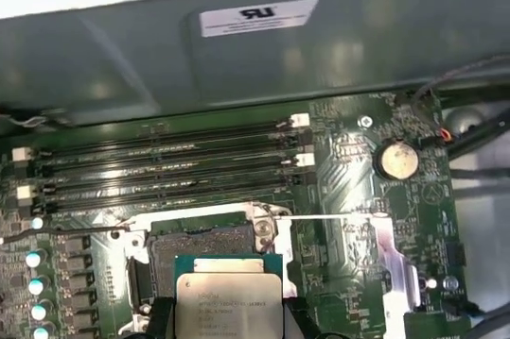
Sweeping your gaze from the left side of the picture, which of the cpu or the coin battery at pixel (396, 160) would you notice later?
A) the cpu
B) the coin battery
B
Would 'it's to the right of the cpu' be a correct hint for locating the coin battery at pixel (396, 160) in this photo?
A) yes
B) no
A
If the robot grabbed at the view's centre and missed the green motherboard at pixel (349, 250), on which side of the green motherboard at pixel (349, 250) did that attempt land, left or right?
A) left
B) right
A
